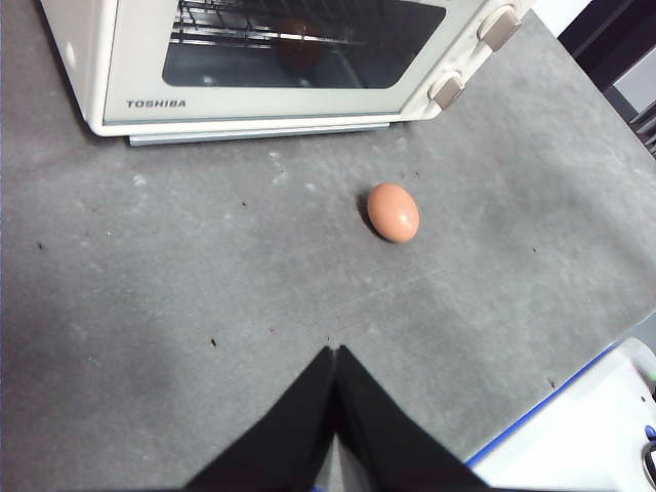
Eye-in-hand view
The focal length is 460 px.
Find an egg and give the pixel. Not visible? Then just say "skip".
Answer:
(395, 212)
which is deeper the surface at (340, 417) or the surface at (125, 94)
Tell me briefly.
Answer:
The surface at (125, 94).
Let me know whether the surface at (535, 293) is farther from the camera than 30 centimetres.
Answer:
yes
